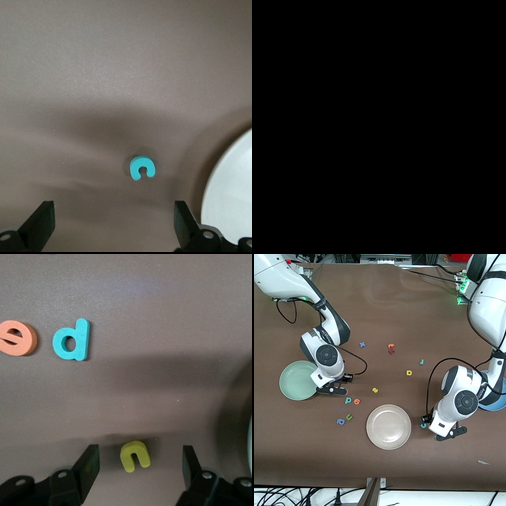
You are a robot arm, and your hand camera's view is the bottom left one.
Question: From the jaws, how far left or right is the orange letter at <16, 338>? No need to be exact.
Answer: 4 in left

